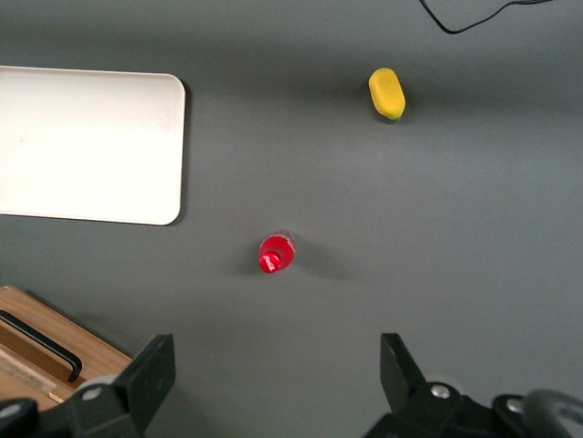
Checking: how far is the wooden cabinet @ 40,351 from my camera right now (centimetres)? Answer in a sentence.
From the viewpoint of this photo, the wooden cabinet @ 40,351 is 54.7 cm away.

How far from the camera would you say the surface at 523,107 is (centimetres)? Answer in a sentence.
The photo places the surface at 523,107 at a depth of 60.9 cm.

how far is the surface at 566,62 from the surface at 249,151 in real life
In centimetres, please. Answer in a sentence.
The direct distance between the surface at 249,151 and the surface at 566,62 works out to 57.2 cm.

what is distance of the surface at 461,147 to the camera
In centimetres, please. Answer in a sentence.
The distance from the camera to the surface at 461,147 is 61.8 cm.

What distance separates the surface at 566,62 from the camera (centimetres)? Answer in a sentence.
In camera coordinates, the surface at 566,62 has a depth of 60.1 cm.

